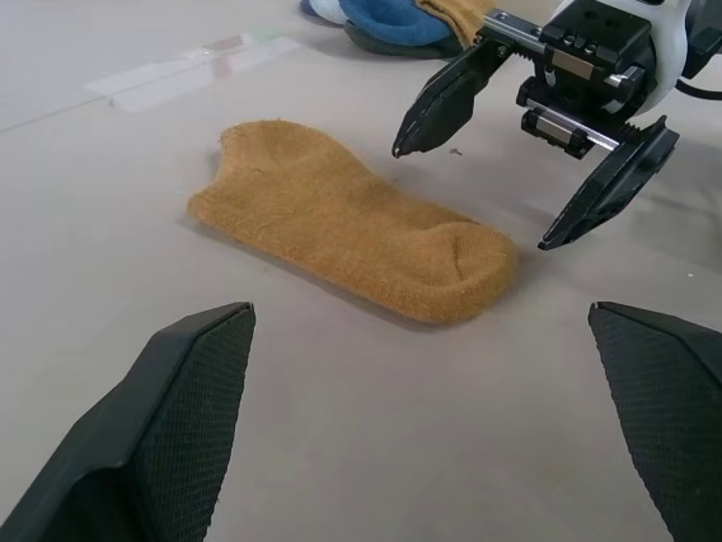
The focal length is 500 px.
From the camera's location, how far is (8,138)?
283mm

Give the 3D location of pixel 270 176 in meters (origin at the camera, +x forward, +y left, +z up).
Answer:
(0.244, 0.044, 0.045)

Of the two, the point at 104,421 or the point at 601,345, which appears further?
the point at 601,345

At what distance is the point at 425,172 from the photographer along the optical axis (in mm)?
277

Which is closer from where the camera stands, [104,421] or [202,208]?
[104,421]

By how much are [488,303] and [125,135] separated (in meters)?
0.23

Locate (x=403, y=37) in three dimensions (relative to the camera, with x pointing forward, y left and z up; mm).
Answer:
(399, -34, 185)

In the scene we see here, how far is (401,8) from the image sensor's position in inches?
15.71

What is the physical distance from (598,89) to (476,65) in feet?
0.19

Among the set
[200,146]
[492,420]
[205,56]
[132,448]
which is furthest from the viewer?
[205,56]

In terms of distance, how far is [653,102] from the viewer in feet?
0.72

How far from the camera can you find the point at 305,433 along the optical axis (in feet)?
0.51

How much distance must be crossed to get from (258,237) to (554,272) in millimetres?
130

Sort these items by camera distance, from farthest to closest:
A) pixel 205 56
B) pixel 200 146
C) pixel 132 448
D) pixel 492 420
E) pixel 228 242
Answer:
pixel 205 56, pixel 200 146, pixel 228 242, pixel 492 420, pixel 132 448

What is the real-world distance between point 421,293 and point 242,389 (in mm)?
105

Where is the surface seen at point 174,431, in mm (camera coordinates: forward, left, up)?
(66, 25, -21)

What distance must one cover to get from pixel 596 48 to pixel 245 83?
0.24m

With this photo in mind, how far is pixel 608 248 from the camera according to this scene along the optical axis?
235 millimetres

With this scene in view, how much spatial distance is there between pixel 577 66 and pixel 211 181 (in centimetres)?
18.0

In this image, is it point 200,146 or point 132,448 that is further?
point 200,146

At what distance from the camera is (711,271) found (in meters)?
0.23

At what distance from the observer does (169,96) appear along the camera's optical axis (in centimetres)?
33.4

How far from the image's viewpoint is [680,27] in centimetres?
20.0
